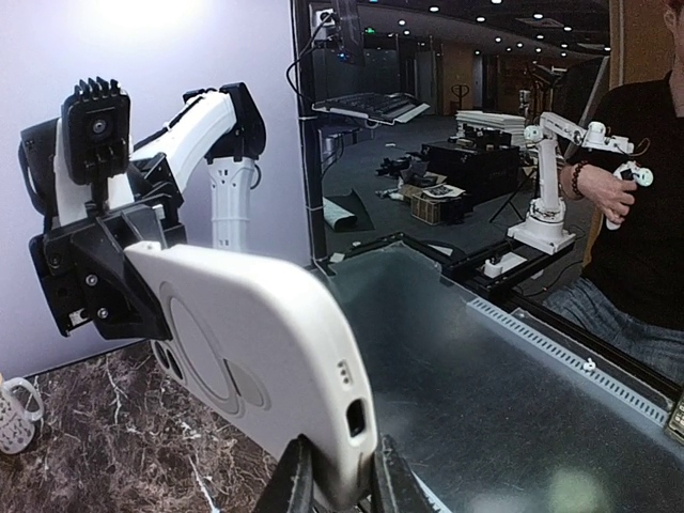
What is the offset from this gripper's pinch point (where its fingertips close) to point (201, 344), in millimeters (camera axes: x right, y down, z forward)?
(-48, -24, 27)

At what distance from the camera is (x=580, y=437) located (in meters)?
0.393

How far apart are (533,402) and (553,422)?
0.155 ft

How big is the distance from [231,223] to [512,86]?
19.533ft

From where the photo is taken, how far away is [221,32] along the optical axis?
0.582m

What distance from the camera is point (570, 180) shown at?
719 mm

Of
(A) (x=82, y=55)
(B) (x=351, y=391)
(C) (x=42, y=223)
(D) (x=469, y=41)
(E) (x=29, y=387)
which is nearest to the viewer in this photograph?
(B) (x=351, y=391)

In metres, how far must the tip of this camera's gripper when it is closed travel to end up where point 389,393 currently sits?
0.464

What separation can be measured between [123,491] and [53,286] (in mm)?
375

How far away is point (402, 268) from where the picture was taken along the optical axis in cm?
86.5

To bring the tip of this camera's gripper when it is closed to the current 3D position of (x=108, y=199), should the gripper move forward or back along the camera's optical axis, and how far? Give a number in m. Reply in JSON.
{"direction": "forward", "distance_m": 0.099}

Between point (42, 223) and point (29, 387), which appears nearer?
point (29, 387)

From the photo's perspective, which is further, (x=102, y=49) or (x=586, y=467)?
(x=102, y=49)

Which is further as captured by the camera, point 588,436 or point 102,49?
point 102,49

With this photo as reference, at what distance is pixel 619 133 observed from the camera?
665 millimetres

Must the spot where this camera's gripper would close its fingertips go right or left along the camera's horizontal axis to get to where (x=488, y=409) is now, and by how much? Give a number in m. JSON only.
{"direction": "right", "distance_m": 0.224}

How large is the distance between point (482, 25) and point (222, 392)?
5.971 metres

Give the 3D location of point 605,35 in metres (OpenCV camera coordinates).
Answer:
(4.212, -3.438, 3.846)

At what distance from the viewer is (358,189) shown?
158.73 inches

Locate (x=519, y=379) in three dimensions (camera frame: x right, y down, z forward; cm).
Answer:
(29.8, 19.5, 51.3)

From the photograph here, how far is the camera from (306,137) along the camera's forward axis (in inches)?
29.40

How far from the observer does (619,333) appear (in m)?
0.674

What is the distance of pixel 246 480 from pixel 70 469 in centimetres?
28.1

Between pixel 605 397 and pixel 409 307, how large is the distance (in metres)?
0.412

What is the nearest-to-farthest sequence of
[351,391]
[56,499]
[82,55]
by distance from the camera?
1. [351,391]
2. [56,499]
3. [82,55]

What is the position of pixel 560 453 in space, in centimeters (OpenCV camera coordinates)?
(30.6, 26.4, 38.0)

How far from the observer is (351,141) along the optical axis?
84.1 cm
